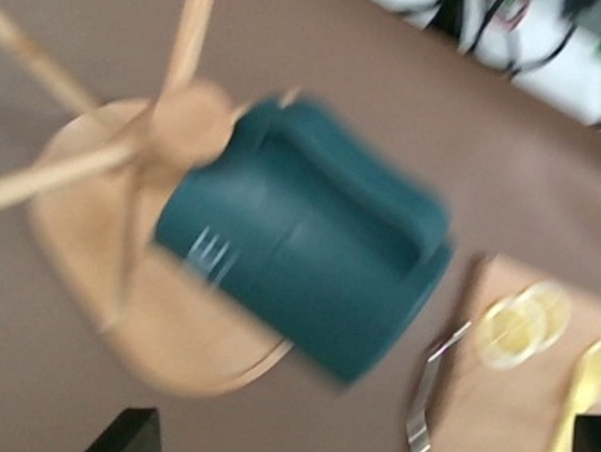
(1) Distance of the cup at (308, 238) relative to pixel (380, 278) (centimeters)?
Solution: I get 2.9 centimeters.
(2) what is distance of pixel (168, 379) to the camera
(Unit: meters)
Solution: Its depth is about 0.506 meters.
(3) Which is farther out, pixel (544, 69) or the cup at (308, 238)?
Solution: The more distant is pixel (544, 69).
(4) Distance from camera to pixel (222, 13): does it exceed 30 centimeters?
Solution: yep
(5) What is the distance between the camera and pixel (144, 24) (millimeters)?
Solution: Depth: 496 millimeters.
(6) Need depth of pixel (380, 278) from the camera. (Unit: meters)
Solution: 0.251 meters.
